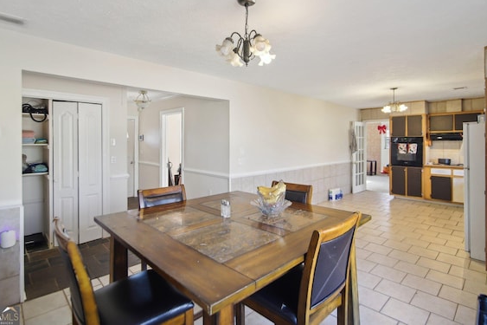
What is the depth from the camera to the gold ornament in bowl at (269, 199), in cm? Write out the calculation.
Edge pixels: (252, 203), (285, 192)
True size parallel to the image plane ~ 27.3 cm
Size in the image = sqrt((285 - 252)**2 + (203 - 192)**2) = 35 px
Focal length ~ 260 px
Distance from the camera = focal length * true size / size in the image = 260 * 27.3 / 35 = 202.8 cm
